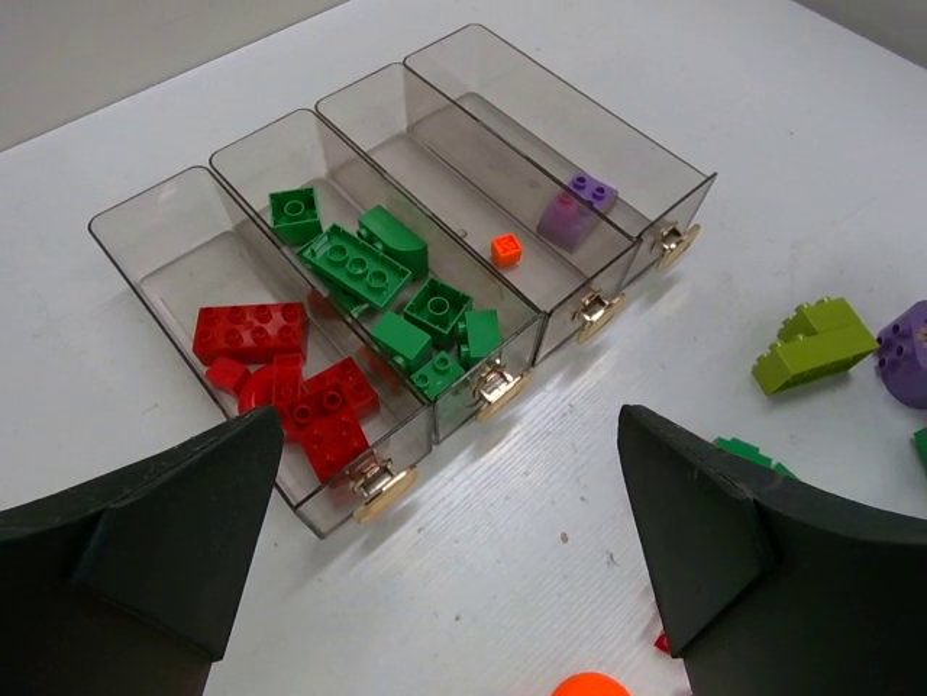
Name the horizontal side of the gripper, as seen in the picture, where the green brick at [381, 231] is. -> left
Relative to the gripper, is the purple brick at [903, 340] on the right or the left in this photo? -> right
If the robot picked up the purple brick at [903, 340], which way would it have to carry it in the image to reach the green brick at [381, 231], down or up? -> up
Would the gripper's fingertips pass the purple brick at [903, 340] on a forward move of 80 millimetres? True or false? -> false
